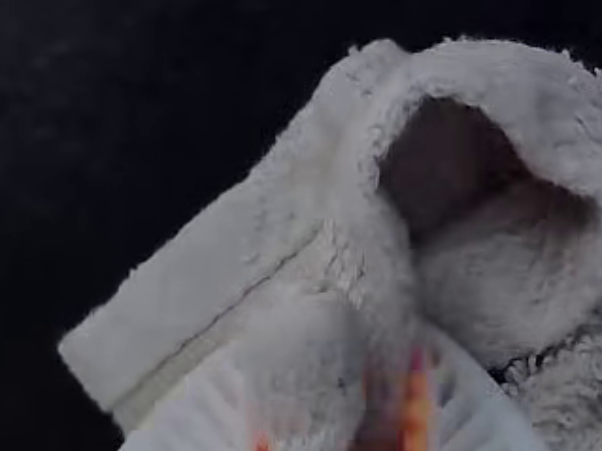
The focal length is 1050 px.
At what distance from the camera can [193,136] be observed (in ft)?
0.723

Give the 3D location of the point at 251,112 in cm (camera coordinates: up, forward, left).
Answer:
(2.3, 21.3, 1.0)

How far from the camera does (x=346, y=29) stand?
20.4 centimetres

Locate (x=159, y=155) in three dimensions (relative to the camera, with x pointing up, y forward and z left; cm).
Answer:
(1.5, 22.5, 3.1)

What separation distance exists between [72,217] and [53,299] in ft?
0.063

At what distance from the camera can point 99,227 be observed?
230 millimetres

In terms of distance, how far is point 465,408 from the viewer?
120mm

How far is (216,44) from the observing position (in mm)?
224

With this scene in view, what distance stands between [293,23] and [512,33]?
0.166ft

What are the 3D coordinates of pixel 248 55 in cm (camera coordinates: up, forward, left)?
(3.6, 21.8, 1.1)

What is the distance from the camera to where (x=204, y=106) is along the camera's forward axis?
0.725 feet

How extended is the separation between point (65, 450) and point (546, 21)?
13.4 centimetres

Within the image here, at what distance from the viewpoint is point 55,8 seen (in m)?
0.263

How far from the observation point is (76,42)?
0.831 feet

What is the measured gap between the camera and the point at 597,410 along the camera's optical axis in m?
0.135
